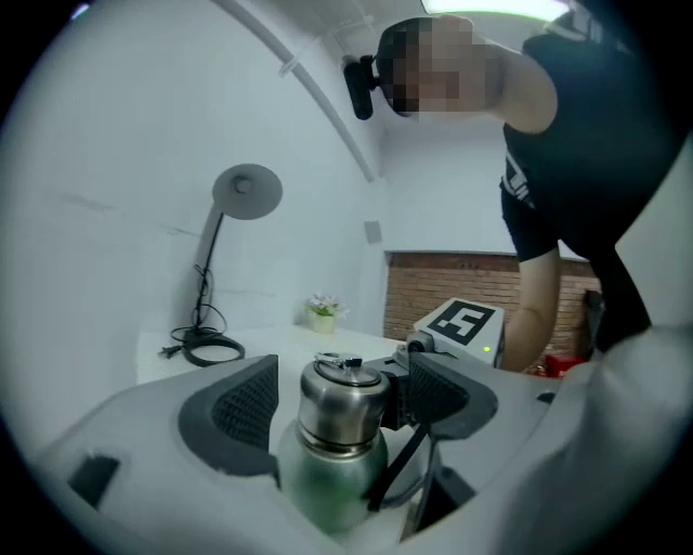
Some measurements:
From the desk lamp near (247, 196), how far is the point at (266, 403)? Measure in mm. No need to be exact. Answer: About 406 mm
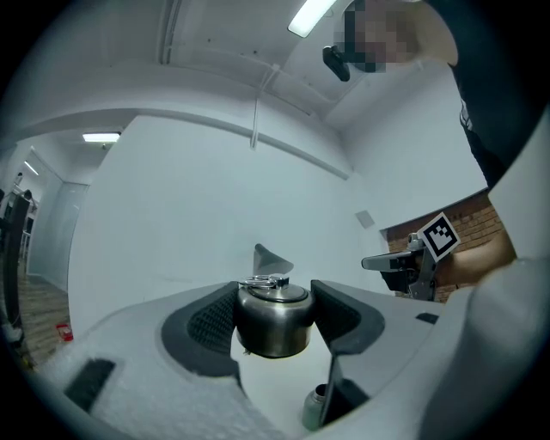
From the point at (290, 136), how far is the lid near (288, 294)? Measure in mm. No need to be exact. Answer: About 1411 mm
